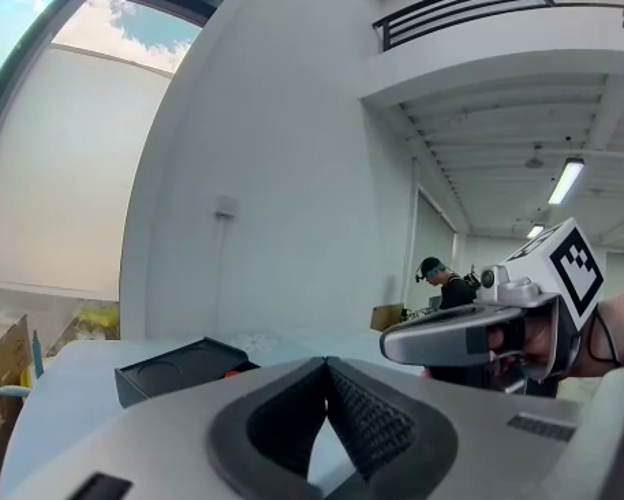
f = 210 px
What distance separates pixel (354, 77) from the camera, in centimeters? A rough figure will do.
140 cm.
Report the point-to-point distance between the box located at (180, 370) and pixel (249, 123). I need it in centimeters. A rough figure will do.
100 cm.
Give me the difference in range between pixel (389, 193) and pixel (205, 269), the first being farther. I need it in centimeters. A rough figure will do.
102 cm.
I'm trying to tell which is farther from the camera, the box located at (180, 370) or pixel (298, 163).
Pixel (298, 163).
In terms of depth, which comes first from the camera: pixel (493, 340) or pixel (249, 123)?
Pixel (493, 340).
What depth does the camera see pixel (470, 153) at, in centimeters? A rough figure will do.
209 cm.
